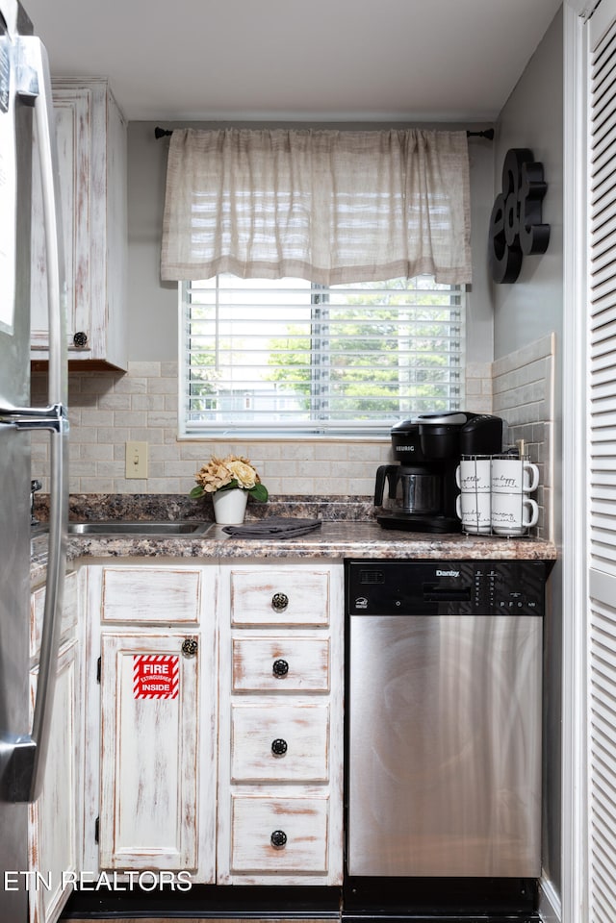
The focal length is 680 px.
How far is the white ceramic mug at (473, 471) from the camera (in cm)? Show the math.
Opposite edges: (473, 455), (473, 492)
Real size: about 10.7 cm
Size in pixels = 492 - 455 = 37 px
Distance from the camera = focal length * real size / size in pixels = 680 * 10.7 / 37 = 196.6 cm
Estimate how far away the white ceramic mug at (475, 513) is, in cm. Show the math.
Opposite edges: (474, 492), (474, 535)
Real size: about 12.8 cm
Size in pixels = 535 - 492 = 43 px
Distance from the camera = focal length * real size / size in pixels = 680 * 12.8 / 43 = 202.4 cm
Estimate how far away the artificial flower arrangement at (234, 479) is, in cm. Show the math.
Opposite edges: (190, 492), (268, 497)
Real size: about 25.9 cm
Size in pixels = sqrt((268 - 190)^2 + (497 - 492)^2) = 78 px
Distance from the camera = focal length * real size / size in pixels = 680 * 25.9 / 78 = 225.8 cm
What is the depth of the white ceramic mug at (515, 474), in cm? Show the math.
Opposite edges: (491, 476), (539, 476)
Real size: about 13.8 cm
Size in pixels = 539 - 491 = 48 px
Distance from the camera = focal length * real size / size in pixels = 680 * 13.8 / 48 = 195.5 cm
